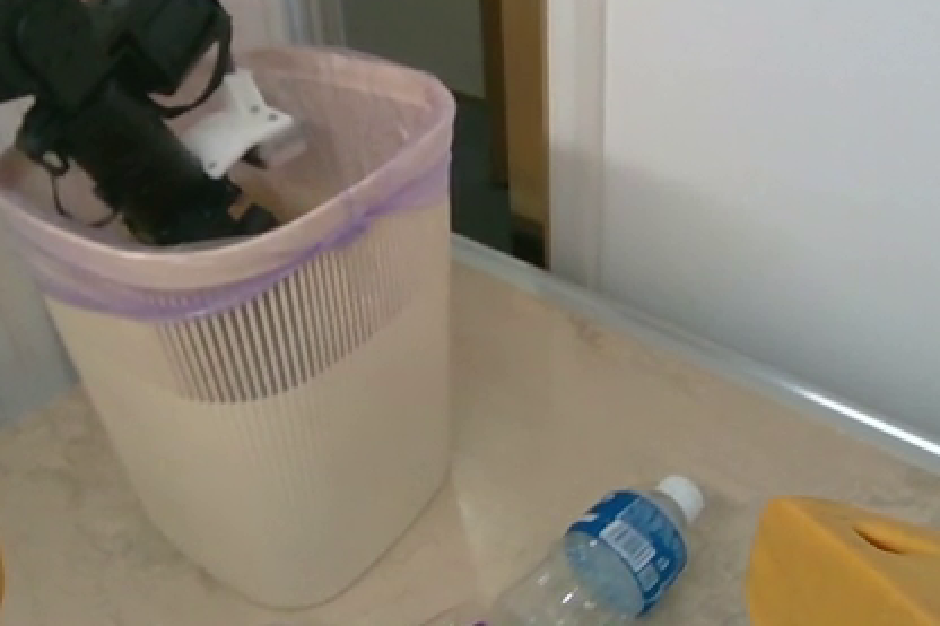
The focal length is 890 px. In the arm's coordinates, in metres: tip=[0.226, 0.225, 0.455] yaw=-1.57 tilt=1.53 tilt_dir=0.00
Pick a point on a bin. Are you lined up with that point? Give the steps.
Bin: at (260, 362)
Going straight down, the gripper lands: below the picture
Offset right in the picture ≈ -0.085 m
Offset up in the picture ≈ 0.309 m
Picture right, in the arm's axes = (cos(yaw), sin(yaw)) = (cos(-1.57), sin(-1.57)) = (0.001, -1.000)
Picture up, in the arm's axes = (-sin(yaw), cos(yaw)) = (1.000, 0.001)
Move = offset right · picture right + offset up · picture up = -0.085 · (0.001, -1.000) + 0.309 · (1.000, 0.001) = (0.309, 0.085) m
Goal = tip + move = (0.226, 0.225) + (0.309, 0.085) = (0.535, 0.310) m
Length of the move = √(0.309² + 0.085²) = 0.320 m
Lined up (within 0.02 m)? 0.320 ≥ 0.02, so no
